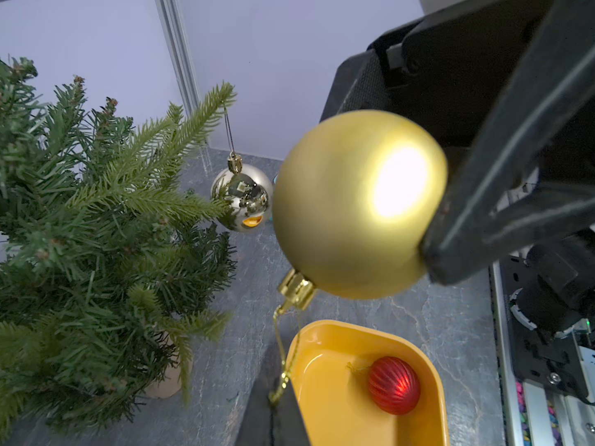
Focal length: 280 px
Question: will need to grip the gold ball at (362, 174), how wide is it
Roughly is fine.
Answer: approx. 0.04 metres

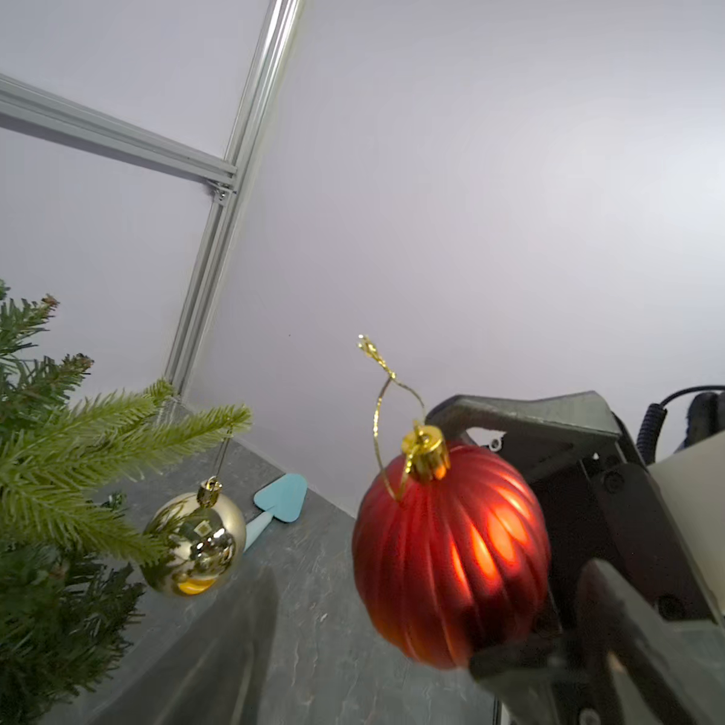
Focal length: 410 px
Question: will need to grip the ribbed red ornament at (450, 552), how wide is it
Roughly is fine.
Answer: approx. 0.05 metres

